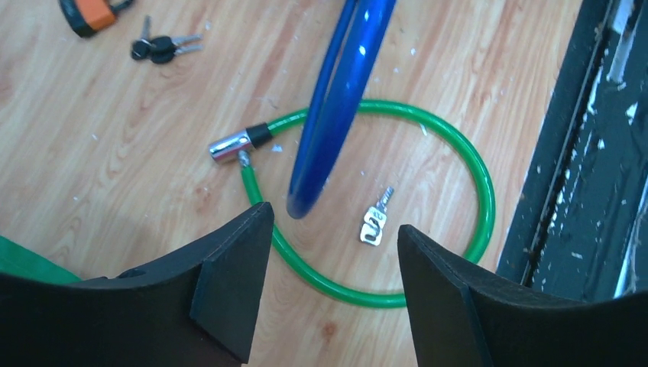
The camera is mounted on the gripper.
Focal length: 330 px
- What's the depth to the surface at (479,284)?
a) 79 millimeters b) 44 millimeters c) 139 millimeters
- a
- Could you tell me how far apart the surface at (120,221) and the surface at (439,105) really are?
a) 678 millimeters b) 328 millimeters
- b
- Compute the depth of the surface at (367,56) in camera coordinates.
a) 73 millimeters b) 110 millimeters
- b
- Tell which is farther away: the surface at (120,221) or the surface at (608,293).
a) the surface at (608,293) b) the surface at (120,221)
- b
- Camera-to-surface at (439,105) range?
a) 897 millimeters b) 532 millimeters c) 187 millimeters d) 315 millimeters
- d
- What is the direct line distance between the surface at (608,293) and the surface at (380,238)?
a) 372 millimeters b) 193 millimeters c) 714 millimeters d) 101 millimeters
- b
- What's the range from the camera to the surface at (380,238)?
a) 195 millimeters b) 296 millimeters c) 128 millimeters
- b
- What's the 3D distance the surface at (367,56) to the surface at (479,284)?
a) 150 millimeters b) 78 millimeters
- b
